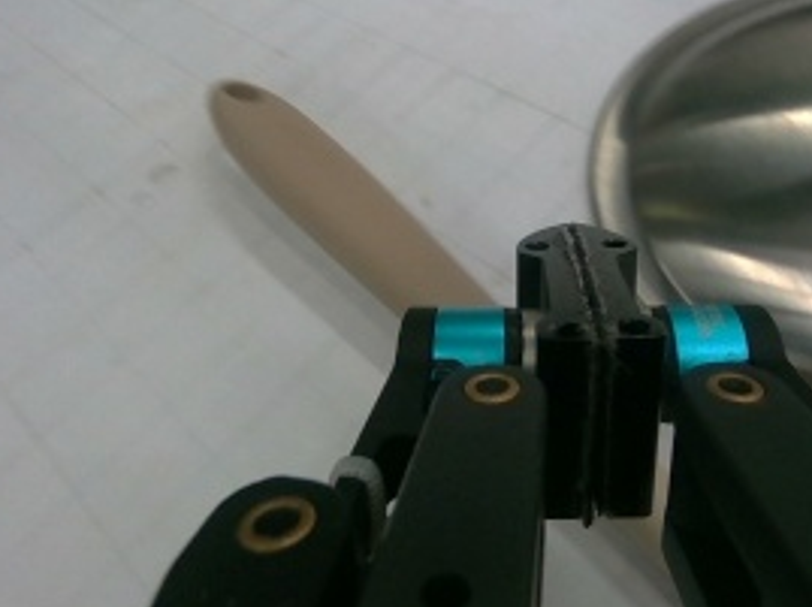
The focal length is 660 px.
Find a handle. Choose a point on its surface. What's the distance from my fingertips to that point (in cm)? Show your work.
Where the fingertips would meet: at (555, 297), depth ≈ 11.2 cm
Handle: at (303, 167), depth ≈ 16.4 cm
Ahead = object depth − fingertip depth = 16.4 − 11.2 = 5.2 cm
Right of the fingertips ≈ -5.9 cm
Down from the fingertips ≈ -2.9 cm
Total distance = √(ahead² + right² + down²) = √(5.2² + (-5.9)² + (-2.9)²) = 8.4 cm
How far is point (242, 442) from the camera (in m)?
0.14
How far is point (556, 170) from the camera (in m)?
0.17
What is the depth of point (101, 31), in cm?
23.8
